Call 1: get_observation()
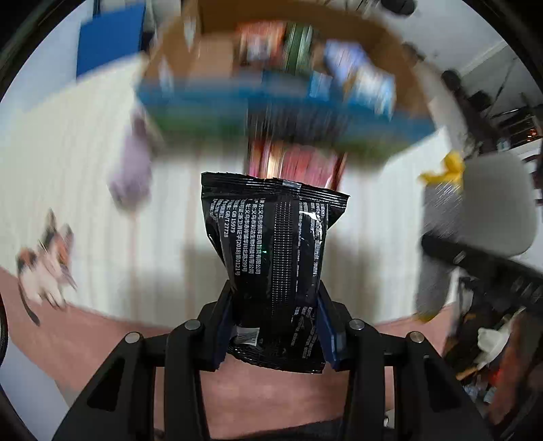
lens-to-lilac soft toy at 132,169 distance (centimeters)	22.4
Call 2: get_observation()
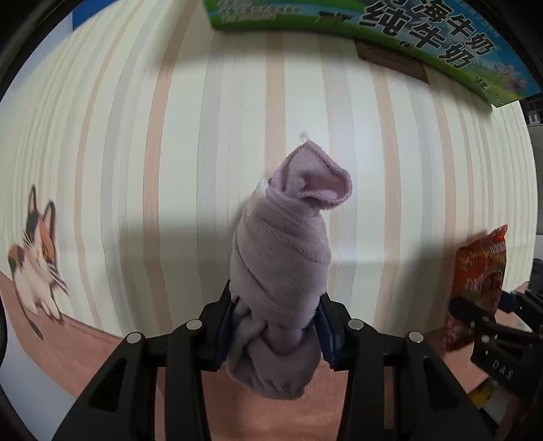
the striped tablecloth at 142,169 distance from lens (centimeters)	10.4
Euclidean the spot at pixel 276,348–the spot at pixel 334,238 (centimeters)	6.7
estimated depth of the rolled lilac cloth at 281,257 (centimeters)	8.1
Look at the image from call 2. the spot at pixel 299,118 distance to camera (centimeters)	10.4
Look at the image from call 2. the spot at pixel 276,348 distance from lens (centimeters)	8.1
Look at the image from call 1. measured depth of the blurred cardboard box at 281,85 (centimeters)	14.5
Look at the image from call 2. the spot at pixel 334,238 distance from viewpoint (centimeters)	11.4
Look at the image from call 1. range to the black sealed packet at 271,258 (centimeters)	10.3
